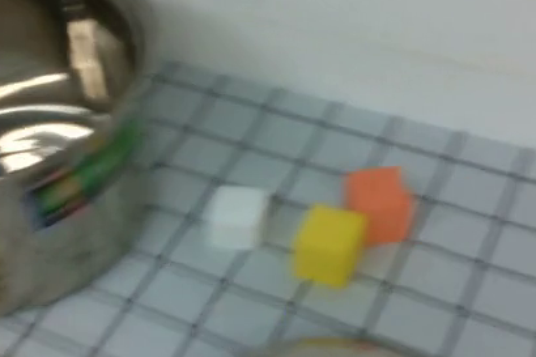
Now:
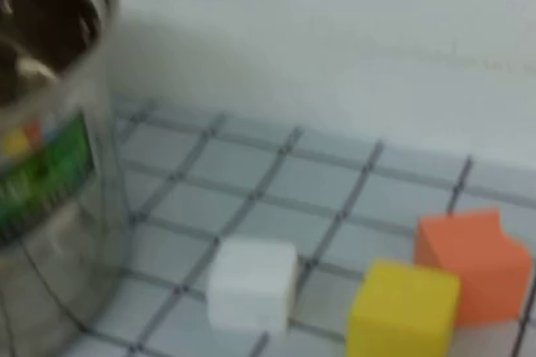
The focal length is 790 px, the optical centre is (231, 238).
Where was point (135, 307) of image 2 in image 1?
[160, 231]
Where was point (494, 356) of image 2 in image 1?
[388, 265]
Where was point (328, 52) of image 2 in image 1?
[296, 41]
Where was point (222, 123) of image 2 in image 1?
[221, 84]
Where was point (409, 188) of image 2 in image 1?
[352, 141]
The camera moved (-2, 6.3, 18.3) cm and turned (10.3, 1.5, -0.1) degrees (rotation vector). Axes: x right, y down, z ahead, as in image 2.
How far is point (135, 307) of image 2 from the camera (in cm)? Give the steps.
Match in image 1: (160, 231)
Lens distortion: small
Without the rotation = (160, 231) rotated by (-10.3, -1.5, 0.1) degrees = (138, 374)
Parallax in y = 374 − 307 = 67 px
Pixels from centre = 374 − 238 = 136 px
Depth = (focal length × move down − pixels from centre × move ahead) ÷ parallax = (790 × 6.3 − 136 × 18.3) ÷ 67 = (4977 − 2488.8) ÷ 67 = 2488.2 ÷ 67 = 37.1 cm
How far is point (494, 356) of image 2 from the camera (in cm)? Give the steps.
Match in image 1: (388, 265)
Lens distortion: small
Without the rotation = (388, 265) rotated by (-10.3, -1.5, 0.1) degrees = (370, 409)
Parallax in x = 370 − 494 = -124 px
Pixels from centre = 370 − 231 = 139 px
Depth = (focal length × move right − pixels from centre × move ahead) ÷ parallax = (790 × (-2) − 139 × 18.3) ÷ (-124) = (-1580 − 2543.7) ÷ (-124) = -4123.7 ÷ (-124) = 33.3 cm
